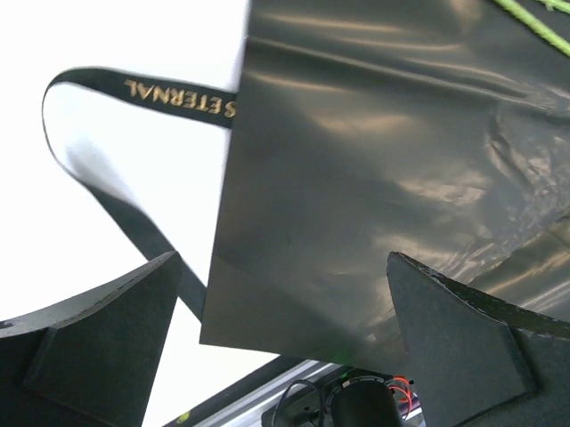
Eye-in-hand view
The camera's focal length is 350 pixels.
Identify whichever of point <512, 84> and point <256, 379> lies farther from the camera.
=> Point <256, 379>.
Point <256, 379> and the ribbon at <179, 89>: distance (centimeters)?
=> 27.3 centimeters.
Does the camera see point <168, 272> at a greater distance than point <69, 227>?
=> No.
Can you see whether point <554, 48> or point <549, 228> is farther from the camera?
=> Point <549, 228>.
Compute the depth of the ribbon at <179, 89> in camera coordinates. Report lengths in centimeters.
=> 23.0 centimeters.
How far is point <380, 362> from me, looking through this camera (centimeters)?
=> 33.7 centimeters.
